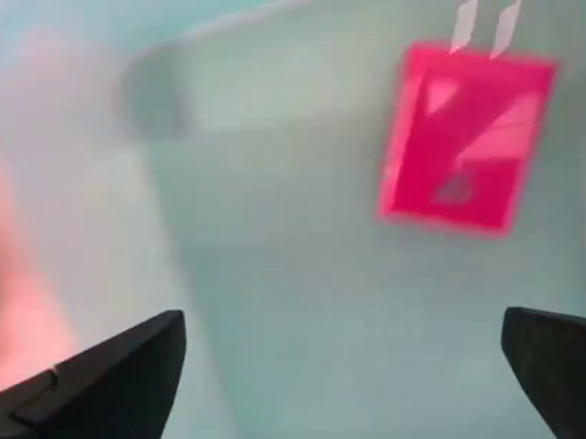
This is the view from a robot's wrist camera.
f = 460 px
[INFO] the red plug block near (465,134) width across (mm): 43
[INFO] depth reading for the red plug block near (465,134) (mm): 144
